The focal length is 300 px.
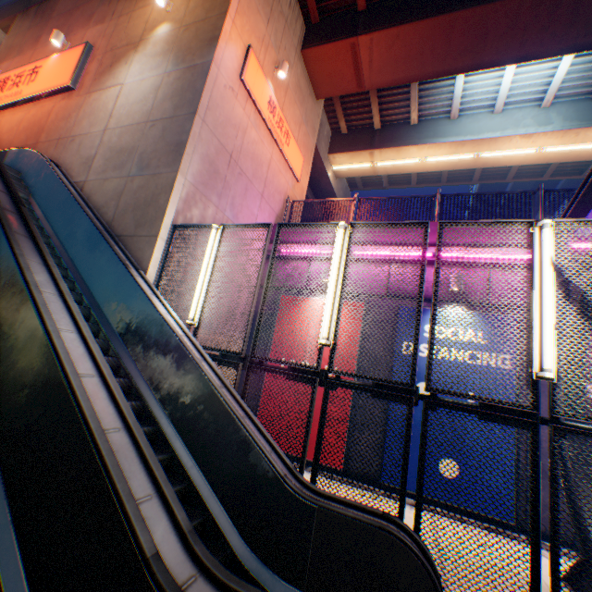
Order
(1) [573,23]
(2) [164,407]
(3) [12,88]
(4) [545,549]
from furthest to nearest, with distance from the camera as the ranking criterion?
(3) [12,88], (1) [573,23], (4) [545,549], (2) [164,407]

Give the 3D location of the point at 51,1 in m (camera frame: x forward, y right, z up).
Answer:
(11.97, -9.89, 11.91)

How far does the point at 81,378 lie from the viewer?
238cm

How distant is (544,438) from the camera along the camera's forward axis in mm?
6262

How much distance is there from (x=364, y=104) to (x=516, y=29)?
650 centimetres

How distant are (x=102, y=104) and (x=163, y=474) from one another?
9981 millimetres

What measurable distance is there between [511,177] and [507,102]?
5.58 meters

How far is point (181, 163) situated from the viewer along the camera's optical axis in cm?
629

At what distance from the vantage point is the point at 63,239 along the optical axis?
6.17m

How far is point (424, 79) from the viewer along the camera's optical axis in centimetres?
1128

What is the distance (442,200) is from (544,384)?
5.61 meters

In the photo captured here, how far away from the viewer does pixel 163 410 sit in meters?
4.16

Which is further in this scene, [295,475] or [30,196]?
[30,196]

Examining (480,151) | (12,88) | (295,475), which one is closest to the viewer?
(295,475)

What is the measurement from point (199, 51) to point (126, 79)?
245 cm

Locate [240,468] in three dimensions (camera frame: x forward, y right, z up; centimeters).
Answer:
(355, -66, -207)

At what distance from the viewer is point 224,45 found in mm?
7215

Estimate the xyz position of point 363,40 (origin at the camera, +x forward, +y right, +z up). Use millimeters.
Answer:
(10359, 2347, 8951)

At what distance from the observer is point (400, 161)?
1562 centimetres

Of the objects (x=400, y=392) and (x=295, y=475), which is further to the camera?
(x=400, y=392)

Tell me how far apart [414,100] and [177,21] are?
10.4m

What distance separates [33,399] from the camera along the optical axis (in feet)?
7.52

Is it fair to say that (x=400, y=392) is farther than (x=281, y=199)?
No
